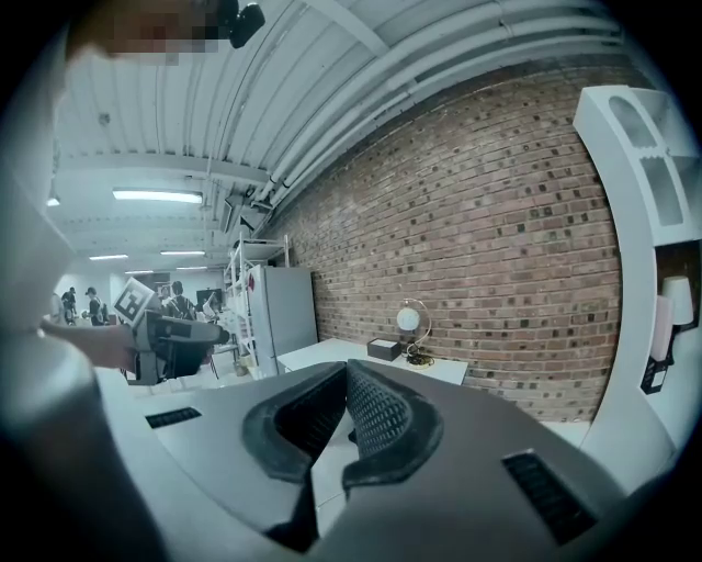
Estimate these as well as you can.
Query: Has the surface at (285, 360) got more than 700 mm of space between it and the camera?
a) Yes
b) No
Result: a
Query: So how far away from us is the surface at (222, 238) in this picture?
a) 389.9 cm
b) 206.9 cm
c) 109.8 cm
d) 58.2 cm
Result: a
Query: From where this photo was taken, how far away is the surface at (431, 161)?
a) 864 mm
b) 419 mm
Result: a
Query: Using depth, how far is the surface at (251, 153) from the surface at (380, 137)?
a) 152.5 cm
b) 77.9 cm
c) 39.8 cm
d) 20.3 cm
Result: a
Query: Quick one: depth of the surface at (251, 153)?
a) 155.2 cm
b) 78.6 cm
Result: a
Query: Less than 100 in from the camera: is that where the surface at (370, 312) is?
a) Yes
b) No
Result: a
